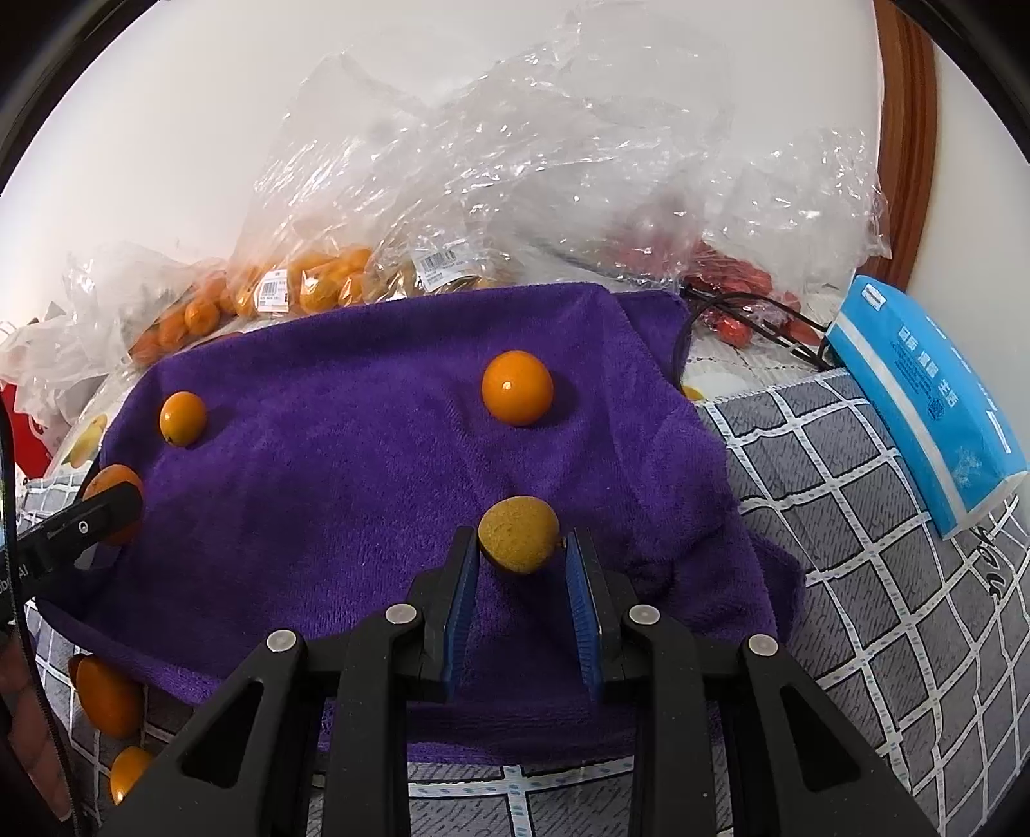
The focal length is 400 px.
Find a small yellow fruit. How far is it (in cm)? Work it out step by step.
Location: (520, 527)
Edge pixels: (494, 561), (546, 503)
Span in pixels = sqrt((546 - 494)^2 + (561 - 503)^2) = 78 px
Real span ≈ 2.4 cm
Distance from the camera = focal length * real span / span in pixels = 400 * 2.4 / 78 = 12.3 cm
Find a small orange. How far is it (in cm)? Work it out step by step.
Location: (516, 382)
Edge pixels: (517, 351), (517, 425)
Span in pixels = 425 - 351 = 74 px
Real span ≈ 3.3 cm
Distance from the camera = focal length * real span / span in pixels = 400 * 3.3 / 74 = 17.8 cm
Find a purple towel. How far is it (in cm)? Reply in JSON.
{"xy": [352, 443], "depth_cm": 18.0}
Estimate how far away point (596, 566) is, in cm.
9.8
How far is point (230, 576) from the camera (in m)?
0.129
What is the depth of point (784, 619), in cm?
10.4
